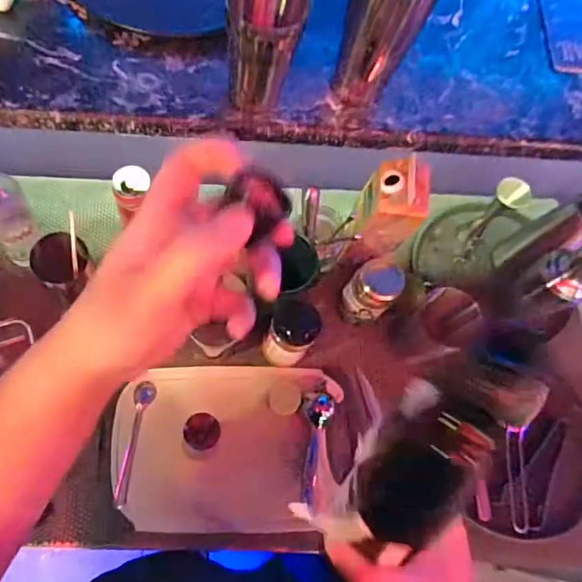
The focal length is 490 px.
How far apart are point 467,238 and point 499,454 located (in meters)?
0.385

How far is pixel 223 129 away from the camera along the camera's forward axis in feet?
2.020

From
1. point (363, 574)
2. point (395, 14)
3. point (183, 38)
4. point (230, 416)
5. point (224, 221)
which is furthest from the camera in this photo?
point (230, 416)

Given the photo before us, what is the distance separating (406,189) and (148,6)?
440 millimetres

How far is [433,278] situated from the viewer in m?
0.891

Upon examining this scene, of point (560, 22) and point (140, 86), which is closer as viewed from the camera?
point (140, 86)

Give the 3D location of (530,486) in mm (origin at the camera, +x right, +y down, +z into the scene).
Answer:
(342, 289, 764)

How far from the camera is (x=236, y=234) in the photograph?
24.2 cm

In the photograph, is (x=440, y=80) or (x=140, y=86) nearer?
(x=140, y=86)

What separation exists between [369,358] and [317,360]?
84 millimetres

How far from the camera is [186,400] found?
72.2 cm

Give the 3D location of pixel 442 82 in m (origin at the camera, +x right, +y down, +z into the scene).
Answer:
(0.188, -0.266, 0.699)

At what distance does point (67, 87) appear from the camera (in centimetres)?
58.6

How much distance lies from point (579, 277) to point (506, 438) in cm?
24.8

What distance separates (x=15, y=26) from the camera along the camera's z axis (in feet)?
2.027

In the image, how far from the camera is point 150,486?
669 millimetres

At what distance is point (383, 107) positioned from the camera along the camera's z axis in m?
0.666

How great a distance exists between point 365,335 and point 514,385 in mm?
221

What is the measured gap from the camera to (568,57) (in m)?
0.757

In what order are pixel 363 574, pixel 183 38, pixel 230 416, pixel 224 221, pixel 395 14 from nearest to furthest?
pixel 224 221
pixel 363 574
pixel 395 14
pixel 183 38
pixel 230 416

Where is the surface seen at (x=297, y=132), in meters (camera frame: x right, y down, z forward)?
(0.003, -0.193, 0.631)

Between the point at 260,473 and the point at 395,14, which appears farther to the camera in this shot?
the point at 260,473
